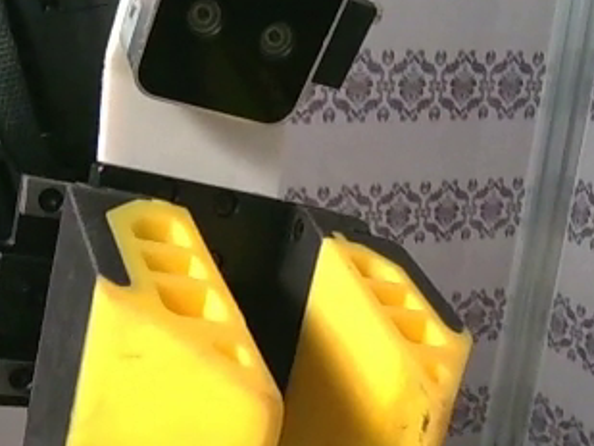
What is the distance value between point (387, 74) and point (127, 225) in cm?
66.4

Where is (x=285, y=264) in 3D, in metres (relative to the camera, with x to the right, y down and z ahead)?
(-0.003, 0.011, 0.197)

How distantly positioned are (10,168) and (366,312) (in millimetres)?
142

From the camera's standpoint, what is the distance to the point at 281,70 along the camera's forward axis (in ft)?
0.621

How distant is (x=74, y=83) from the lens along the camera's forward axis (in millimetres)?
237

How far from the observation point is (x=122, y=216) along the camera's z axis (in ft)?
0.503

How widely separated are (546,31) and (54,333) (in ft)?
2.612

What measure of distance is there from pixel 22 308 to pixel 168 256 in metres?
0.052

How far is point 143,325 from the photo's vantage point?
12.0 cm

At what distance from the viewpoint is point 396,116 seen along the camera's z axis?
0.803 metres

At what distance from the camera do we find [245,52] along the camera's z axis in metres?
0.184

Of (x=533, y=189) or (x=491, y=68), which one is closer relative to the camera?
(x=491, y=68)

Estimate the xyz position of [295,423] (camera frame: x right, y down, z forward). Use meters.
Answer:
(0.000, 0.049, 0.179)

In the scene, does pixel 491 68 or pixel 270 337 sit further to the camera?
pixel 491 68

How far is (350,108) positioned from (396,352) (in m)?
0.649

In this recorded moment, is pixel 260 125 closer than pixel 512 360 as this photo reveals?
Yes

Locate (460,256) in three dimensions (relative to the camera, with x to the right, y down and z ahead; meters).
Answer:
(0.188, 0.040, 0.885)

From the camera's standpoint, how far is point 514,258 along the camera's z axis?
0.914 meters

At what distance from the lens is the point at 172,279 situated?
13.8 cm

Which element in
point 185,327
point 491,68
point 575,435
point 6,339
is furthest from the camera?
point 575,435

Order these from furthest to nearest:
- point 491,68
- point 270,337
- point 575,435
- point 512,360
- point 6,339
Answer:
point 512,360, point 575,435, point 491,68, point 270,337, point 6,339

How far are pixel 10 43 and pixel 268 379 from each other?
0.154m

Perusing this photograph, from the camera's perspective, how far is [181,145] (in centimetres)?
19.0
